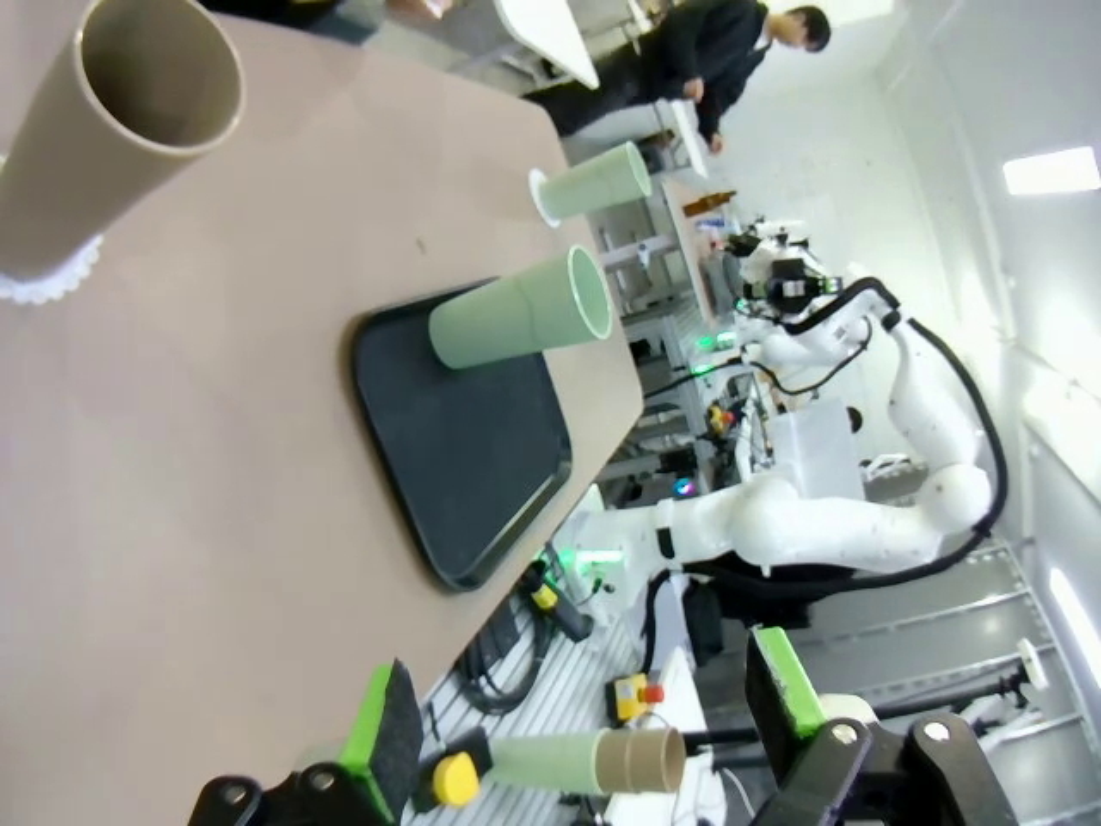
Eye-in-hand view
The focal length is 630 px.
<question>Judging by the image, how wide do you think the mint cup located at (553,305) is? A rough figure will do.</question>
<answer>7 centimetres</answer>
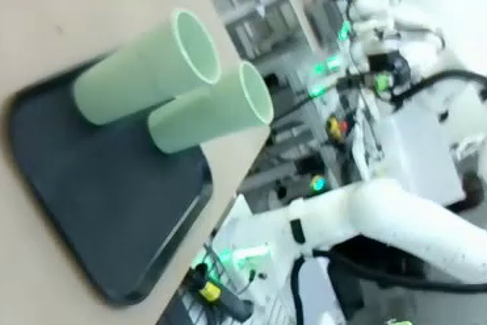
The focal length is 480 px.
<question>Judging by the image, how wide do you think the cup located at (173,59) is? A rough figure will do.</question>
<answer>7 centimetres</answer>
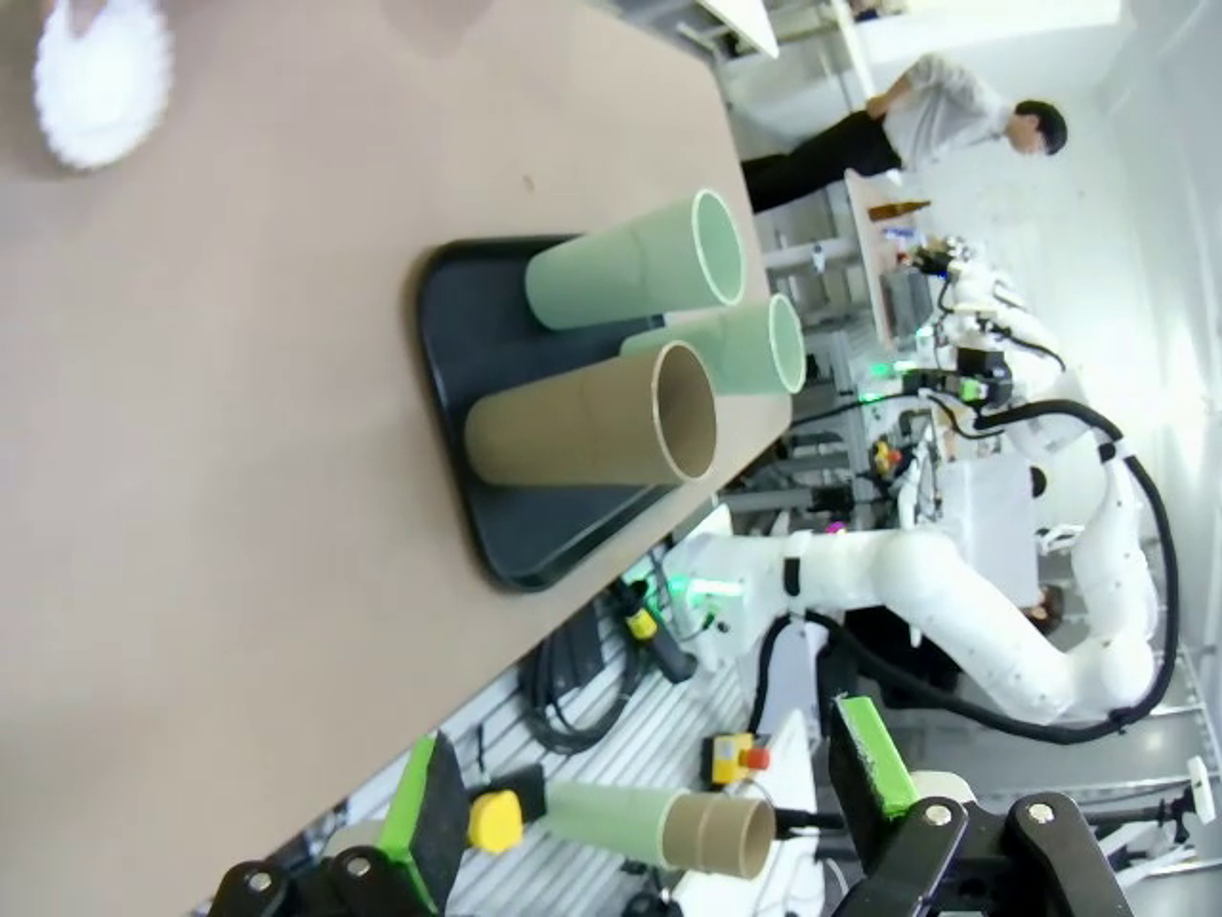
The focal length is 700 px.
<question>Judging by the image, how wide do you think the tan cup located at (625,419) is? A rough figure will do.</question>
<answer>7 centimetres</answer>
